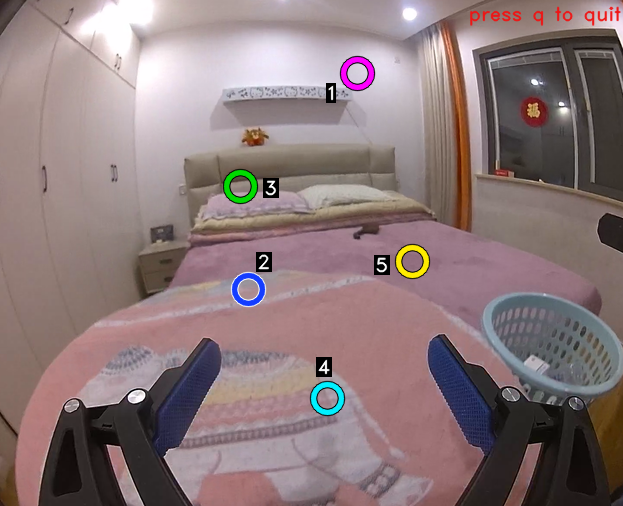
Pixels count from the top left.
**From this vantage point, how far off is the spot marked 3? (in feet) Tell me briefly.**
Maybe 6.7 feet.

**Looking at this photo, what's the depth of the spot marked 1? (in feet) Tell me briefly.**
The spot marked 1 sits about 7.3 feet away.

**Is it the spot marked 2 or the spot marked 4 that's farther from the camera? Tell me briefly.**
My answer is the spot marked 2.

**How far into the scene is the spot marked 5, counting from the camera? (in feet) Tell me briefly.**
It's roughly 3.4 feet from the lens.

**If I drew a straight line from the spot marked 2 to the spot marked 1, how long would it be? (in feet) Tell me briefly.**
8.7 feet or so.

